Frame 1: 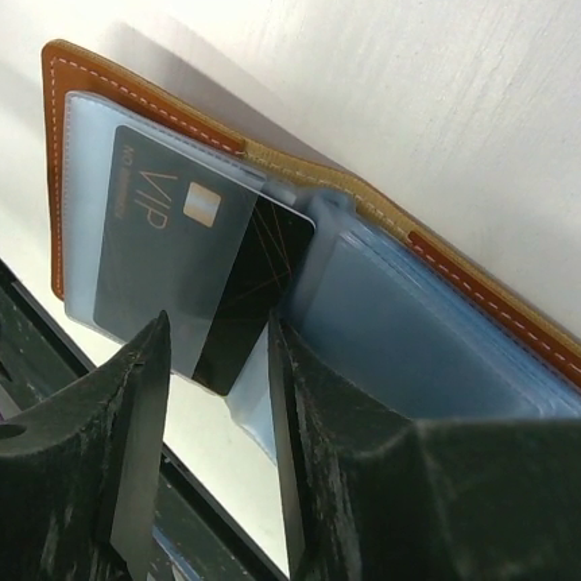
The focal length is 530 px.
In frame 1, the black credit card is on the left.
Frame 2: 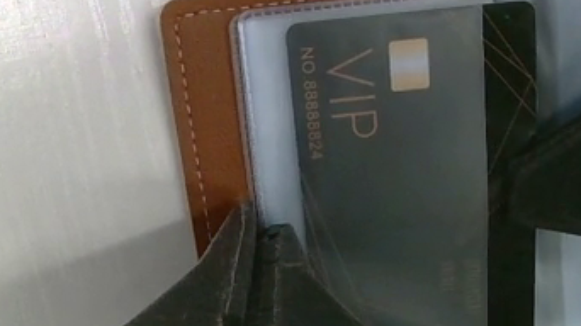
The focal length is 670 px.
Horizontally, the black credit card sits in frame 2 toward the right.
